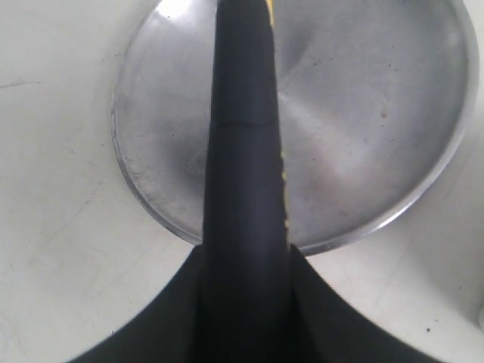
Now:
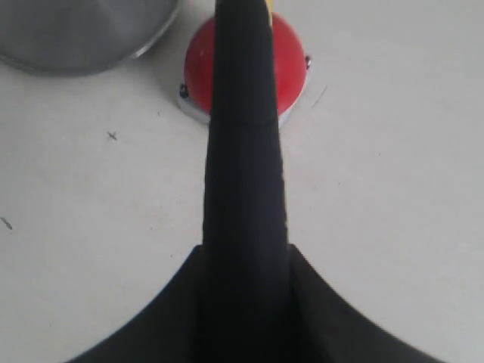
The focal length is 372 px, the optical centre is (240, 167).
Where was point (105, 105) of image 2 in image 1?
hidden
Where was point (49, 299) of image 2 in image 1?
out of view
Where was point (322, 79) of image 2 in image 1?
out of view
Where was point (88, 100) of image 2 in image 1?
hidden
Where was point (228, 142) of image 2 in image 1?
moved
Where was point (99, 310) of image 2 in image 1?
out of view
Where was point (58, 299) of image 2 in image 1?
out of view
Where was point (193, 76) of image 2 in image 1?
out of view
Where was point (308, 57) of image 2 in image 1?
out of view
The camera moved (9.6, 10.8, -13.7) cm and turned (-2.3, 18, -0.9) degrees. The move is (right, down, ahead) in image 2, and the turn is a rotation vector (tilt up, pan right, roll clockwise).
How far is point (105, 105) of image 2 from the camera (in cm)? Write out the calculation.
Same point in image 1: hidden, so can't triangulate
Depth by eye ≈ 31.9 cm
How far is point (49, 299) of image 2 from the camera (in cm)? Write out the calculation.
Same point in image 1: out of view, so can't triangulate
Depth by eye ≈ 28.5 cm
